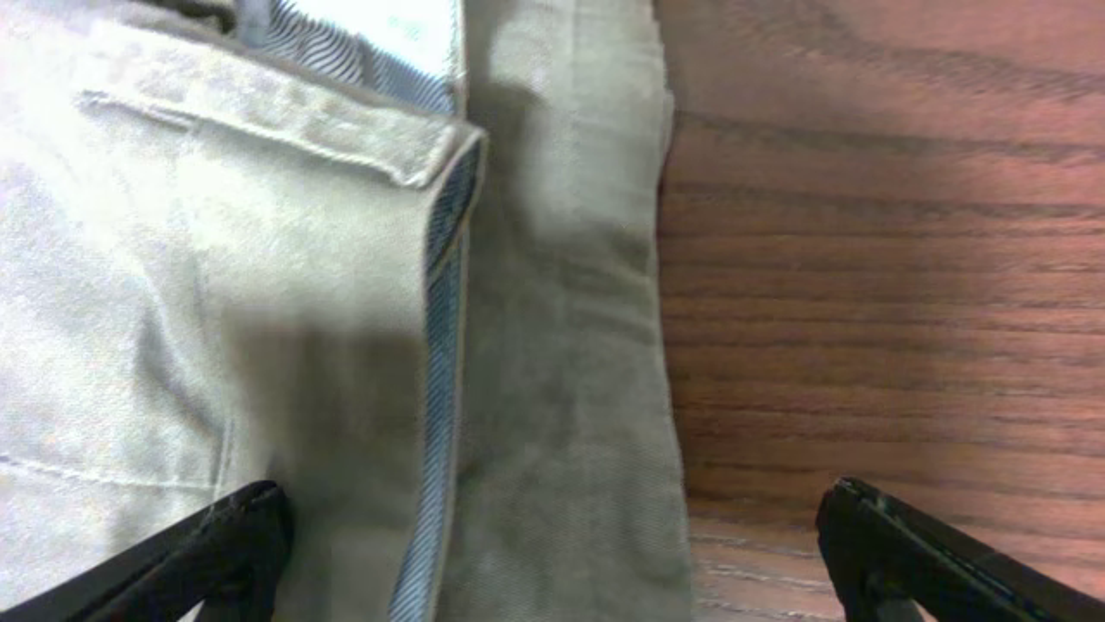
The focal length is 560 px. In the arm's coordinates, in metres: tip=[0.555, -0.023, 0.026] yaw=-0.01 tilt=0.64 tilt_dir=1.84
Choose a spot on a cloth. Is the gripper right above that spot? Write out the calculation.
Cloth: pixel (225, 184)
Going straight down, the gripper lands at: (576, 487)
Offset right in the image ≈ -0.061 m
Offset up in the image ≈ 0.057 m
Image right, in the arm's axes = (cos(yaw), sin(yaw)) = (cos(-0.01), sin(-0.01)) = (1.000, -0.010)
Image up, in the arm's axes = (-sin(yaw), cos(yaw)) = (0.010, 1.000)
Move = offset right × image right + offset up × image up = -0.061 × (1.000, -0.010) + 0.057 × (0.010, 1.000) = (-0.060, 0.058) m
Goal = tip + move = (0.555, -0.023) + (-0.060, 0.058) = (0.495, 0.035) m
Distance to move = √((-0.060)² + 0.058²) = 0.083 m
Lined up (within 0.02 m)? 0.083 ≥ 0.02, so no
